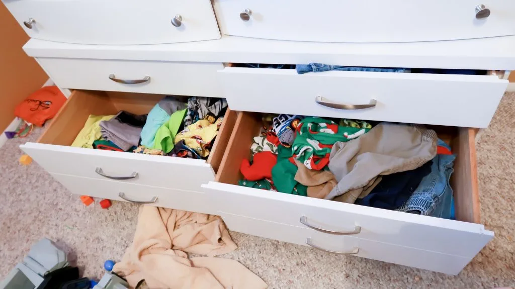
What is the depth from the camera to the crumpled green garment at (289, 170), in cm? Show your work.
Opposite edges: (280, 145), (301, 195)
Real size across the line of sight ≈ 14.7 cm
Apparent size = √((301 − 280)² + (195 − 145)²) = 54 px
Focal length ≈ 340 px
Distance = focal length × real size / apparent size = 340 × 14.7 / 54 = 92.6 cm
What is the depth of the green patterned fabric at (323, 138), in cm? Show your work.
Opposite edges: (308, 169), (365, 121)
Real size across the line of sight ≈ 19.4 cm
Apparent size = √((365 − 308)² + (169 − 121)²) = 75 px
Distance = focal length × real size / apparent size = 340 × 19.4 / 75 = 87.9 cm
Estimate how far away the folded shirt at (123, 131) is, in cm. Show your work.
Opposite edges: (99, 124), (144, 123)
Real size across the line of sight ≈ 14.2 cm
Apparent size = √((144 − 99)² + (124 − 123)²) = 45 px
Distance = focal length × real size / apparent size = 340 × 14.2 / 45 = 107.3 cm
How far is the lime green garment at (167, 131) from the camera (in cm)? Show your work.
Opposite edges: (180, 110), (164, 153)
Real size across the line of sight ≈ 13.7 cm
Apparent size = √((180 − 164)² + (153 − 110)²) = 46 px
Distance = focal length × real size / apparent size = 340 × 13.7 / 46 = 101.3 cm
